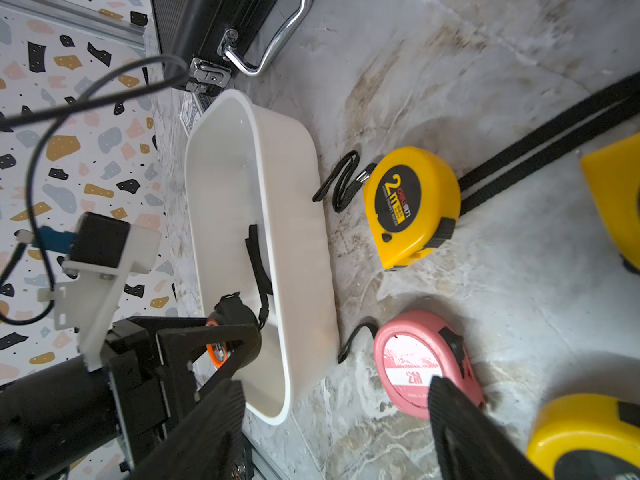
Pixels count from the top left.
Measured from the camera, the pink tape measure is 0.159 metres away.
Counting only the direction the gripper points, the black strap at <341, 355> is ahead of the jaw tips by 0.103 metres.
To reach the pink tape measure, the hand has to go right.
To line the gripper up with the black strap at <341, 355>, it needs to move 0.002 metres right.
